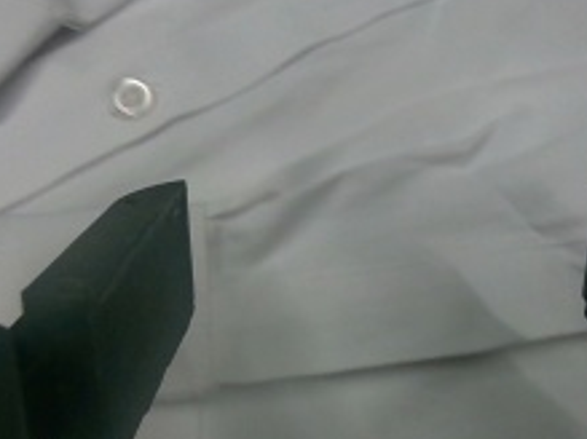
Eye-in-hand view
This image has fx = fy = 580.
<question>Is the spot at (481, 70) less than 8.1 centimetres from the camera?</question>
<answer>Nope.</answer>
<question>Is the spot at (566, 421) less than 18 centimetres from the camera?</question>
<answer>Yep.</answer>
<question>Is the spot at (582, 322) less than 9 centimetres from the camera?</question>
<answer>Nope.</answer>
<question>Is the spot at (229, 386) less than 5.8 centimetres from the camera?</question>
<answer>Nope.</answer>
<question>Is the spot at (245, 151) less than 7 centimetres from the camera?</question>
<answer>Nope.</answer>
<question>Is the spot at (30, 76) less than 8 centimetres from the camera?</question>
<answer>Nope.</answer>
